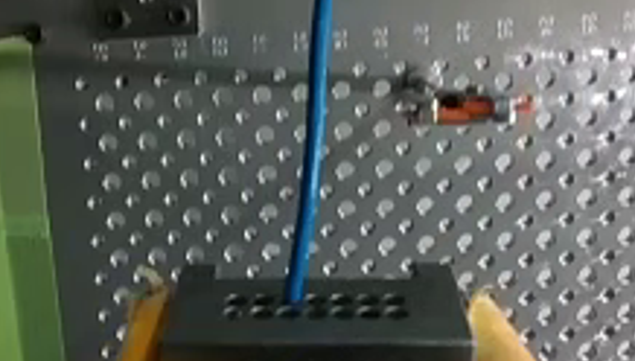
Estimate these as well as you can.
- Camera distance of the spot at column 391, row 173 in millimetres?
- 444 mm
- Camera distance of the spot at column 397, row 164 in millimetres?
- 444 mm
- Camera distance of the spot at column 563, row 112 in millimetres?
- 438 mm
- Camera distance of the spot at column 487, row 24 in millimetres?
- 433 mm
- Camera distance of the spot at column 16, row 202 in millimetres?
- 450 mm
